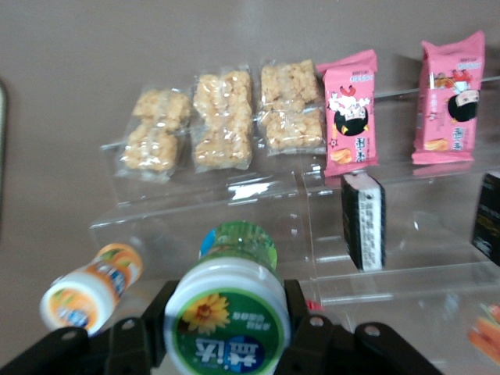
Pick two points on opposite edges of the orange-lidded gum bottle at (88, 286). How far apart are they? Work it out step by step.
True span ~ 5.1 cm
Endpoints: (69, 272), (116, 307)
Span in the image = sqrt((116 - 69)**2 + (307 - 272)**2) = 59 px
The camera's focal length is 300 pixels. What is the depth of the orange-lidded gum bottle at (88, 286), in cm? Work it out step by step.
Depth = focal length * true span / span in the image = 300 * 5.1 / 59 = 25.9 cm
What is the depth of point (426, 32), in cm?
33.8
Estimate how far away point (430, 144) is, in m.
0.30
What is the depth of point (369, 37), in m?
0.34
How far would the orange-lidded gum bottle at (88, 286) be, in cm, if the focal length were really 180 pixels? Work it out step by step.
Depth = focal length * true span / span in the image = 180 * 5.1 / 59 = 15.6 cm
